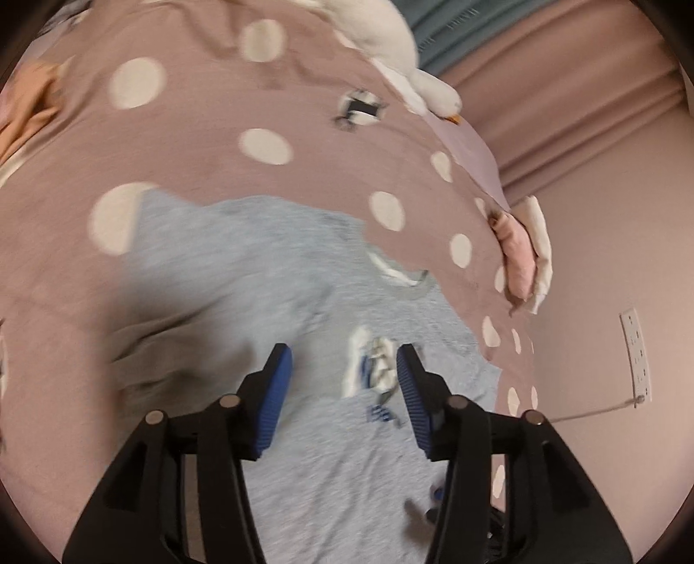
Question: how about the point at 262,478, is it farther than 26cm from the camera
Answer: no

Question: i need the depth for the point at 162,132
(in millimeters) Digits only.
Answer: 187

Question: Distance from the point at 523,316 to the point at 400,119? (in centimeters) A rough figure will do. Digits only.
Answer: 65

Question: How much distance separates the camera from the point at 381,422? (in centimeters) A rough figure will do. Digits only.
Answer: 23

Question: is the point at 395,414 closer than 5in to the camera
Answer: no

